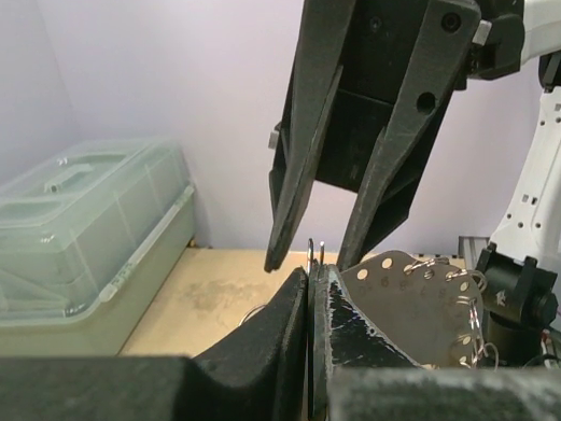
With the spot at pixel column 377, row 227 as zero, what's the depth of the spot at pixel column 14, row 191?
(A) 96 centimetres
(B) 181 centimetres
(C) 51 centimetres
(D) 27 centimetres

(C) 51 centimetres

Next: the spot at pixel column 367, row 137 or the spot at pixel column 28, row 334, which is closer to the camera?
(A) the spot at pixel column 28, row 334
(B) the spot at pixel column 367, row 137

(B) the spot at pixel column 367, row 137

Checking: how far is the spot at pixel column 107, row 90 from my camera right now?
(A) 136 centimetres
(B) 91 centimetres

(B) 91 centimetres

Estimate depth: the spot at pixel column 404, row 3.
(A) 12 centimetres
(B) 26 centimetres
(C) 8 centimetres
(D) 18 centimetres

(D) 18 centimetres

